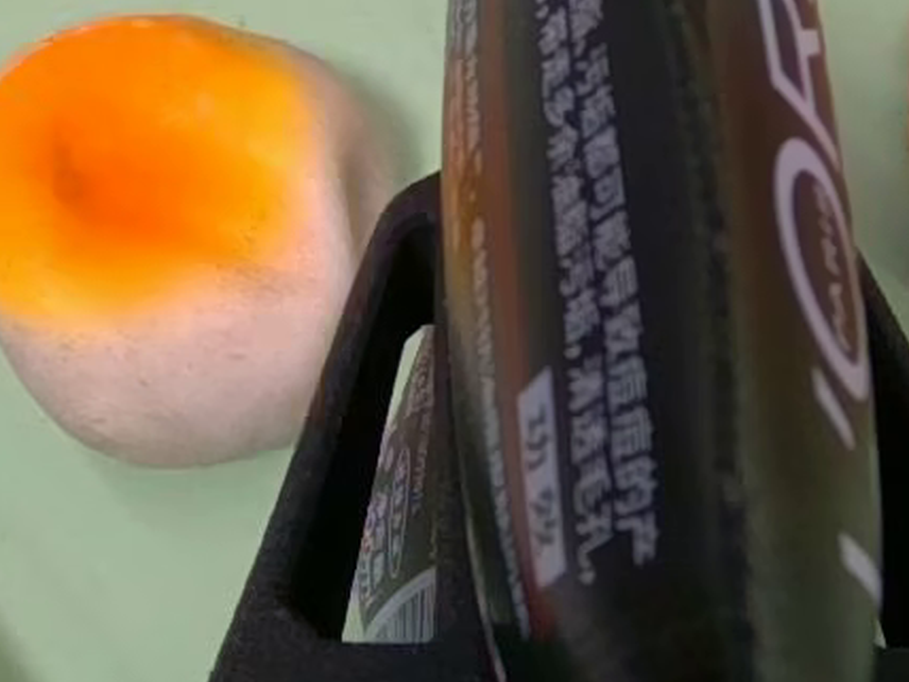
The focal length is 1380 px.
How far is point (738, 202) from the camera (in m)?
0.063
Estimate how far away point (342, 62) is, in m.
0.228
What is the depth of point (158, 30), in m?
0.189
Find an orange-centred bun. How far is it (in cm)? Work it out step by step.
Position in the image: (173, 164)
Opposite edges: (74, 435), (229, 28)
Span in pixels = sqrt((229 - 74)^2 + (435 - 28)^2) = 436 px
Real span ≈ 5.8 cm
Depth = focal length * real span / span in pixels = 1380 * 5.8 / 436 = 18.4 cm
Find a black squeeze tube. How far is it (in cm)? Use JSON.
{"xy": [655, 313], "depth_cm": 6.3}
